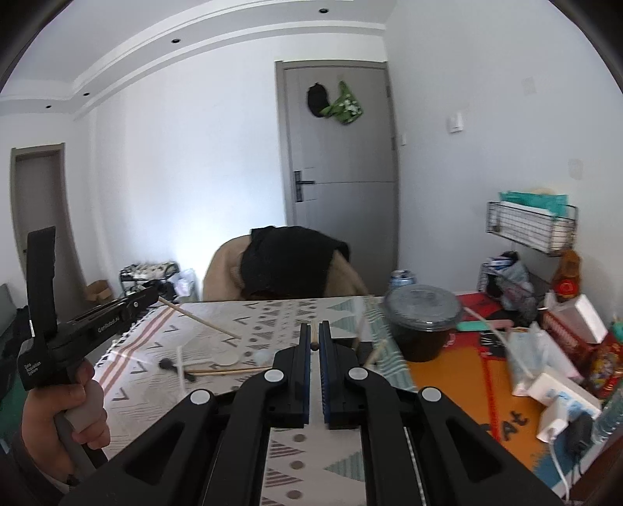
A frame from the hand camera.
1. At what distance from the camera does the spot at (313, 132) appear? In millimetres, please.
1557 mm
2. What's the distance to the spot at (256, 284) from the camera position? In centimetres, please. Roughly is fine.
71 cm
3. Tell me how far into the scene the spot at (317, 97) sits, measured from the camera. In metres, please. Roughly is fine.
1.42 m
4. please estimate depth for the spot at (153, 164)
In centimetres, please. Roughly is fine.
159 cm
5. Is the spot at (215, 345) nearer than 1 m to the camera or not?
Yes
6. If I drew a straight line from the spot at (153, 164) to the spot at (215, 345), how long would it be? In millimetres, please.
1908 mm
